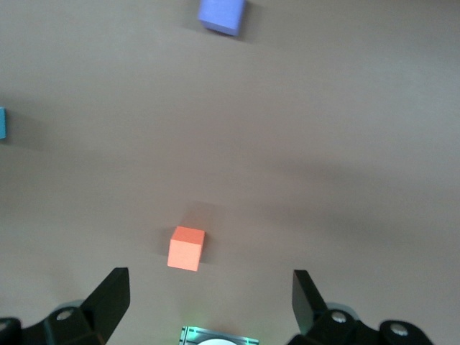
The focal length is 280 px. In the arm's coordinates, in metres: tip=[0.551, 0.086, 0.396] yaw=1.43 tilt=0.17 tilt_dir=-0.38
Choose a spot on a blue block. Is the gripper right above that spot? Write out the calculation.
Blue block: pixel (221, 16)
Spot straight below the gripper: (232, 147)
Offset right in the image: about -0.013 m
Offset up in the image: about 0.216 m
Image right, in the arm's axes = (cos(yaw), sin(yaw)) = (cos(1.43), sin(1.43)) = (0.140, 0.990)
Image up, in the arm's axes = (-sin(yaw), cos(yaw)) = (-0.990, 0.140)
Move = offset right * image right + offset up * image up = -0.013 * (0.140, 0.990) + 0.216 * (-0.990, 0.140) = (-0.216, 0.017) m
Goal = tip + move = (0.551, 0.086) + (-0.216, 0.017) = (0.335, 0.103) m
Length of the move = sqrt((-0.216)^2 + 0.017^2) = 0.217 m
Lined up (within 0.02 m)? 0.217 >= 0.02, so no
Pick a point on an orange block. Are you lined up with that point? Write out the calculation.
Orange block: pixel (185, 244)
Spot straight below the gripper: (232, 147)
Offset right in the image: about -0.091 m
Offset up in the image: about -0.184 m
Image right, in the arm's axes = (cos(yaw), sin(yaw)) = (cos(1.43), sin(1.43)) = (0.140, 0.990)
Image up, in the arm's axes = (-sin(yaw), cos(yaw)) = (-0.990, 0.140)
Move = offset right * image right + offset up * image up = -0.091 * (0.140, 0.990) + (-0.184) * (-0.990, 0.140) = (0.169, -0.116) m
Goal = tip + move = (0.551, 0.086) + (0.169, -0.116) = (0.720, -0.030) m
Length of the move = sqrt(0.169^2 + (-0.116)^2) = 0.205 m
Lined up (within 0.02 m)? 0.205 >= 0.02, so no
